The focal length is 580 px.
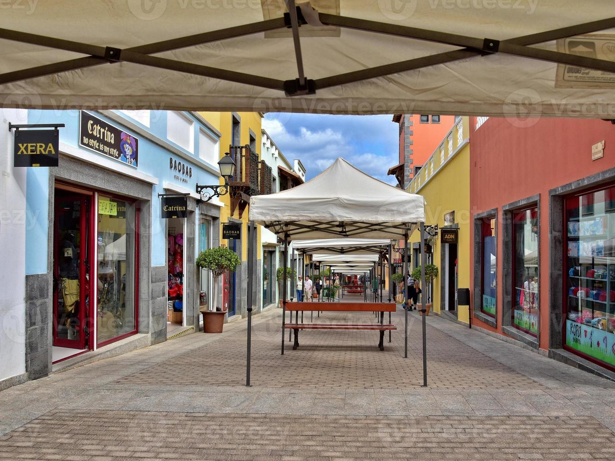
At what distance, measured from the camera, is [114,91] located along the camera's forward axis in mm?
3214

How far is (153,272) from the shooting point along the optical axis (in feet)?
35.3

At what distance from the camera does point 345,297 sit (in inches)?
1439

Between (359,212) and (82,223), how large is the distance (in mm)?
4187

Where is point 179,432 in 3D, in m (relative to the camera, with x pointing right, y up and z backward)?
(-1.07, -1.69, -4.88)

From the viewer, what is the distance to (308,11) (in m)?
2.61

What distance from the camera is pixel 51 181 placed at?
24.1ft

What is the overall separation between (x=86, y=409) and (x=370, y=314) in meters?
14.3

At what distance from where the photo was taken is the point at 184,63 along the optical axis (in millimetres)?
2986

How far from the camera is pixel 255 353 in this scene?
381 inches

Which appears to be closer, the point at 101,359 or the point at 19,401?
the point at 19,401

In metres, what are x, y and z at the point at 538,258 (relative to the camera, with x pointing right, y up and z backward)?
(3.97, -0.47, -10.05)

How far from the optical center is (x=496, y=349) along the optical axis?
34.4 feet

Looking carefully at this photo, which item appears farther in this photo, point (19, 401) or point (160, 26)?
point (19, 401)

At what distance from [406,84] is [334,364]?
239 inches

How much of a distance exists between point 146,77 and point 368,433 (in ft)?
10.9

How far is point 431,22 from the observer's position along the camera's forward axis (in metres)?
2.80

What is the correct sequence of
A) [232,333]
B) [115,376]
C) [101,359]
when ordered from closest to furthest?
[115,376], [101,359], [232,333]

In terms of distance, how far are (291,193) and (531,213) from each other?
5210mm

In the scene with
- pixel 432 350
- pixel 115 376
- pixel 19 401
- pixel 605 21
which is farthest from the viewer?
pixel 432 350

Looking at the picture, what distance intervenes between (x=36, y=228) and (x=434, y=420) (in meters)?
5.07

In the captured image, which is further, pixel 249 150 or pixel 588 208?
pixel 249 150

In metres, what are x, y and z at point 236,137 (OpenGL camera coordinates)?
(-2.25, 2.98, -18.63)
